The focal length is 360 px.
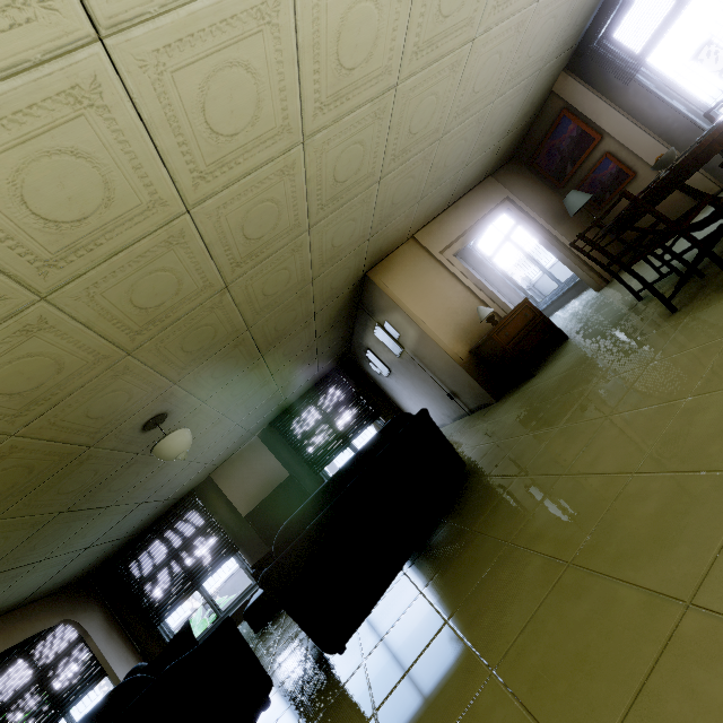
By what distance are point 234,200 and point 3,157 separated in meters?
1.29

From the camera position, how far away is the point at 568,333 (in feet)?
17.1

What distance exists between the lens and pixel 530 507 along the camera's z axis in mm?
2045

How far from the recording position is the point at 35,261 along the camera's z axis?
6.38 ft

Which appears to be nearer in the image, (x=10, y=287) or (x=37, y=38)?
(x=37, y=38)

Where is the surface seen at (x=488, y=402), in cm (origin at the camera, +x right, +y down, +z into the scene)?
(192, 62, 546)

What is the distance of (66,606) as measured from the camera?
6531mm

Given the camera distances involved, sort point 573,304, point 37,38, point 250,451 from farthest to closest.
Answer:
1. point 250,451
2. point 573,304
3. point 37,38

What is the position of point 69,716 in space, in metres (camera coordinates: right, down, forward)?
(-5.46, 6.65, 6.76)

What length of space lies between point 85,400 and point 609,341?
4.75 meters

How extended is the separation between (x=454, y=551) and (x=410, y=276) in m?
4.30

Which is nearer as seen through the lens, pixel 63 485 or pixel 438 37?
pixel 438 37

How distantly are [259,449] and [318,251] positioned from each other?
18.9ft

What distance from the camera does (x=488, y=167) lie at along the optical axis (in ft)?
20.5

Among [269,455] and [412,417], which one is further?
[269,455]

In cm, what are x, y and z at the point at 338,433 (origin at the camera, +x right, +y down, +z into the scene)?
(-56, 174, 879)

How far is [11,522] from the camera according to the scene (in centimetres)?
372

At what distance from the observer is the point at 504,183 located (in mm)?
6566

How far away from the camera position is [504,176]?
6617 mm

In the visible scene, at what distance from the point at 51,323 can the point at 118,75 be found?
1524mm

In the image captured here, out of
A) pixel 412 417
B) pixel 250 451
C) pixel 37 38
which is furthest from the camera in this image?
pixel 250 451

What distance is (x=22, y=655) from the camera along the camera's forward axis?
22.9 feet

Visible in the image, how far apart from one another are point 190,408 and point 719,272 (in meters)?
5.50
